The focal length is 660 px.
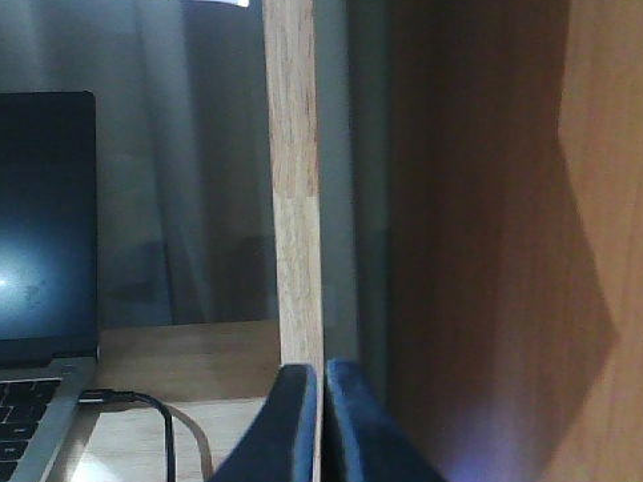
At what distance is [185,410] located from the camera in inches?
17.85

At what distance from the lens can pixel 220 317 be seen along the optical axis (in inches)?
26.02

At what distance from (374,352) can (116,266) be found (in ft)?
1.02

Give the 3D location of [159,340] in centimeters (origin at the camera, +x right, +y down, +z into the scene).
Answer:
(-13.7, 8.4, 55.4)

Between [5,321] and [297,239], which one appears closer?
[297,239]

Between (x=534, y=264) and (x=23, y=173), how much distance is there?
0.39m

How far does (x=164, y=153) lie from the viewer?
60.2 centimetres

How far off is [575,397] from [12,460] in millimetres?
325

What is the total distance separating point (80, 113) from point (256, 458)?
51.9 centimetres

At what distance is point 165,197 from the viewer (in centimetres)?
61.6

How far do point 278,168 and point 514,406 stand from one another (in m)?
0.28

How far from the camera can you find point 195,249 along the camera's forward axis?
0.64m

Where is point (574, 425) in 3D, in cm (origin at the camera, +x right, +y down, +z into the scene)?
(13.8, 10.1, 36.5)

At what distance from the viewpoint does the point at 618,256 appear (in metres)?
0.32

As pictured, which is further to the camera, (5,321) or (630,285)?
(5,321)

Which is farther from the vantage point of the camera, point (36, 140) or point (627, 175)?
point (36, 140)

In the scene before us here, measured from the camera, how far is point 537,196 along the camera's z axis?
0.38 m

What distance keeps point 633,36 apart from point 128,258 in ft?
1.56

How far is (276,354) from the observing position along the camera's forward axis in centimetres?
52.6

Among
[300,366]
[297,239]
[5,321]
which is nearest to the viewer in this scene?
[300,366]

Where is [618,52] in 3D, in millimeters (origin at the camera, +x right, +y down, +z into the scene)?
(134, -86, 304)

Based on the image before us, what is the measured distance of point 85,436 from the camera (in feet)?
1.40

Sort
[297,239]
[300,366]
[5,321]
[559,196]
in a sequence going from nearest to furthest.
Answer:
[300,366], [297,239], [559,196], [5,321]
